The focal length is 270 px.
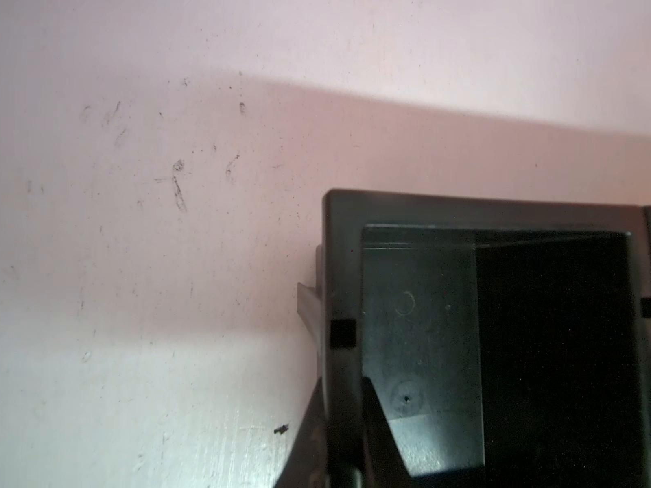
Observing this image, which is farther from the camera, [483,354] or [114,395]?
[483,354]

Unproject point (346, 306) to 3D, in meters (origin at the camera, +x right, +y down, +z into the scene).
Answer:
(0.006, 0.016, 0.074)

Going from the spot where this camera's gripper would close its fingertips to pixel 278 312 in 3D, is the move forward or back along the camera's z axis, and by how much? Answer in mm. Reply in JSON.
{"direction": "forward", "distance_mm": 48}

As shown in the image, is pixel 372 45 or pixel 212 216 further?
pixel 372 45

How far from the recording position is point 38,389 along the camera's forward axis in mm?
122

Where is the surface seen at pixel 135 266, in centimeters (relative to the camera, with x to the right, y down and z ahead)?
(-8.7, 1.0, 13.1)

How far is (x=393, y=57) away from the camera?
163mm

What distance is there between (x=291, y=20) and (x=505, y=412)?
234mm

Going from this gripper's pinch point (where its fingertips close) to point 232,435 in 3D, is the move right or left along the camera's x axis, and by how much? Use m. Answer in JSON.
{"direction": "left", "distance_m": 0.049}

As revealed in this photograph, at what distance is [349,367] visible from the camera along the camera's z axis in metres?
0.071

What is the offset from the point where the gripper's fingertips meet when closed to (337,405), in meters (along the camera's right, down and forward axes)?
(-0.001, -0.012, -0.026)

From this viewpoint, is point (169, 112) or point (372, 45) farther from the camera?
point (372, 45)

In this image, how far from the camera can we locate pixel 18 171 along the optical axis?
12.5cm

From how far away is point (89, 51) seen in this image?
0.133m

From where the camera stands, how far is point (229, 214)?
14.0cm

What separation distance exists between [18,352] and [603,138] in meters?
0.363

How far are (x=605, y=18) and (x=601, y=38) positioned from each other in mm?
18

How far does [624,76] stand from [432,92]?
177mm

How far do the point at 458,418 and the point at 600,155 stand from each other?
20.4 cm

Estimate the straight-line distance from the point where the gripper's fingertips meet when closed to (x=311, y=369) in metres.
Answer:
0.052

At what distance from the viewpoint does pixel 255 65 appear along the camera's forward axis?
14.7 cm

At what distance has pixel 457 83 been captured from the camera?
170 millimetres

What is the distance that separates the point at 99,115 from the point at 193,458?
156 mm

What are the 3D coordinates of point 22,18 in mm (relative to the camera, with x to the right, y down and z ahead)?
(-136, -95, 129)

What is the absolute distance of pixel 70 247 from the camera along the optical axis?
12.7 cm
